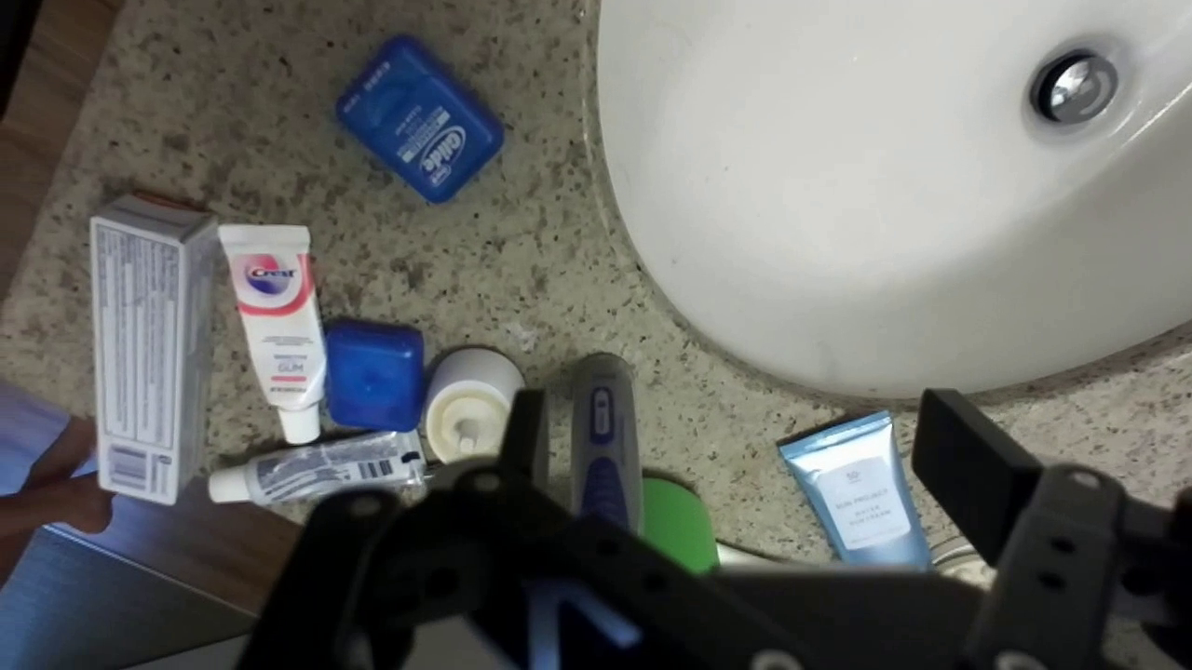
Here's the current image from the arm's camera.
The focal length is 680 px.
From where the picture was taken, the white box @ (143,362) is about 11.1 inches away.
From the image, the width of the Crest tube is estimated at 1.4 inches.
From where the picture was taken, the Crest tube is about 11.8 inches away.
The real-world distance between the blue floss box @ (422,119) and the white box @ (143,362) is approximately 6.2 inches.
